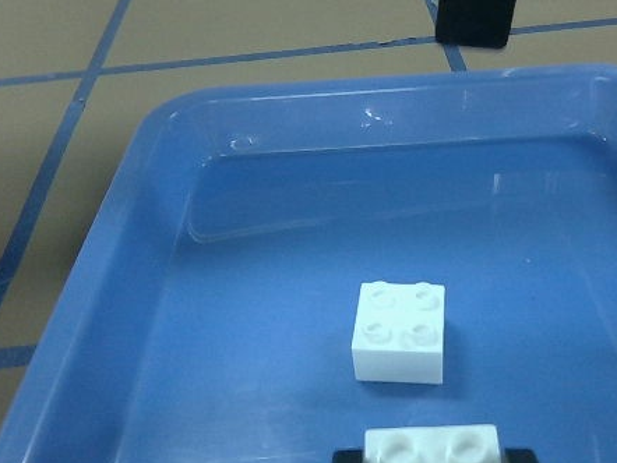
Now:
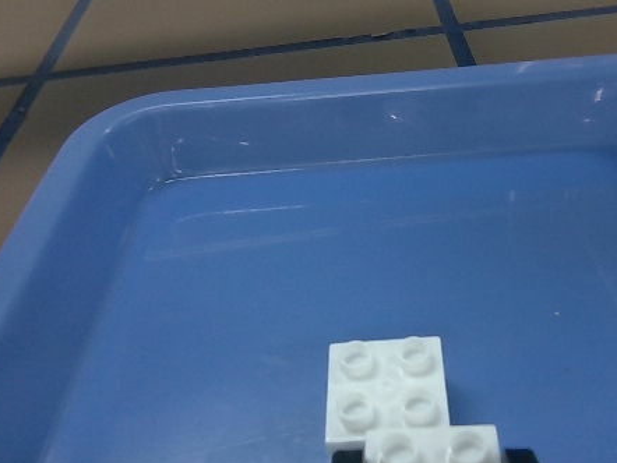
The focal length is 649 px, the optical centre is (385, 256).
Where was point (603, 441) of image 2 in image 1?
[560, 347]
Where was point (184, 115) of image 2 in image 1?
[233, 106]
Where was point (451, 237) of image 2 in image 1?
[448, 206]
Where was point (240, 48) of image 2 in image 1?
[265, 51]
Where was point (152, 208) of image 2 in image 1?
[206, 182]
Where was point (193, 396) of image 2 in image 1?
[254, 319]
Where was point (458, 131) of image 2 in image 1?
[453, 124]
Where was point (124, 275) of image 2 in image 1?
[190, 232]
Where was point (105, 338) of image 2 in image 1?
[180, 278]
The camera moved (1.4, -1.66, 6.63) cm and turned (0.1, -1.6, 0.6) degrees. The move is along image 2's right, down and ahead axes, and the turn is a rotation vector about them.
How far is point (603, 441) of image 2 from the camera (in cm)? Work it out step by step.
In image 1: (560, 347)
Lens distortion: small
With the camera's turn undone = (560, 347) rotated by (-0.1, 1.6, -0.6) degrees = (581, 347)
Shift in y = 347 - 441 = -94 px
Pixels from centre = 347 - 256 = 91 px
Depth = (focal length * move down - pixels from centre * move ahead) / shift = (649 * (-1.66) - 91 * 6.63) / (-94) = (-1077.34 - 603.33) / (-94) = -1680.67 / (-94) = 17.9 cm
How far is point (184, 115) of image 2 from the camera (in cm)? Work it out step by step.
In image 1: (233, 106)
Lens distortion: small
With the camera's turn undone = (233, 106) rotated by (-0.1, 1.6, -0.6) degrees = (251, 110)
Shift in x = 251 - 184 = 67 px
Pixels from centre = 251 - 385 = -134 px
Depth = (focal length * move right - pixels from centre * move ahead) / shift = (649 * 1.4 - (-134) * 6.63) / 67 = (908.6 - (-888.42)) / 67 = 1797.02 / 67 = 26.8 cm
